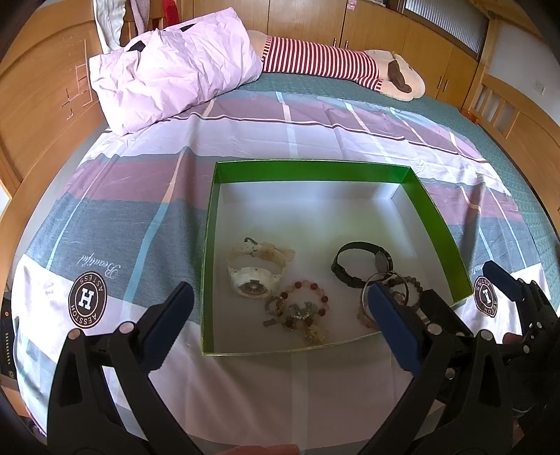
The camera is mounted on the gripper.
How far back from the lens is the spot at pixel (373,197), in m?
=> 0.31
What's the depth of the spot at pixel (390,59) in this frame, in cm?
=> 67
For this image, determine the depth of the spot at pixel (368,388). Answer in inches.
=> 6
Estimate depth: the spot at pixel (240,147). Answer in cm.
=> 38
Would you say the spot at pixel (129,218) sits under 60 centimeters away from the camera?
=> Yep
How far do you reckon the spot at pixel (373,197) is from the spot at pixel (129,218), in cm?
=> 37
